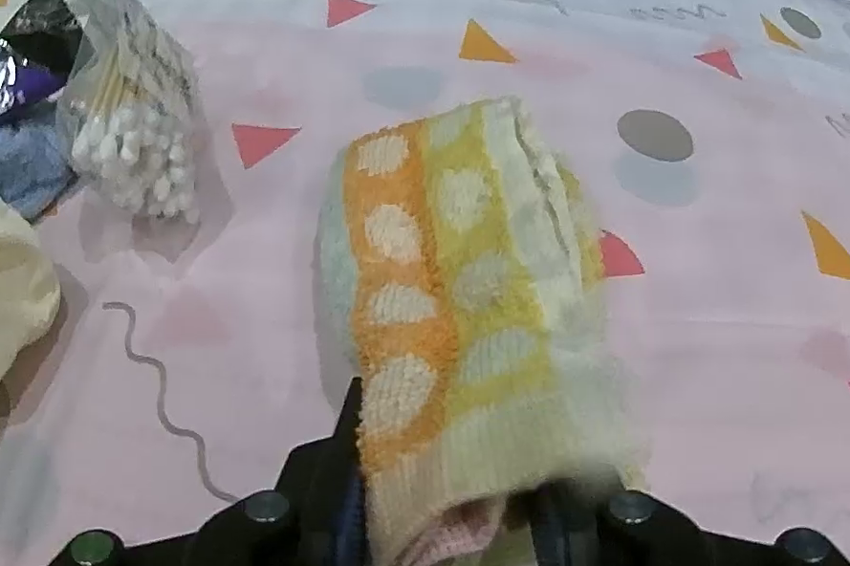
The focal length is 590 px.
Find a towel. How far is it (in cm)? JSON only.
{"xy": [459, 244], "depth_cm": 13.0}
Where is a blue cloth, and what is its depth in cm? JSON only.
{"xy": [24, 162], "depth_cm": 16.1}
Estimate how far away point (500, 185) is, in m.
0.135
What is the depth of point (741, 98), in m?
0.243
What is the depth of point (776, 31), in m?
0.303
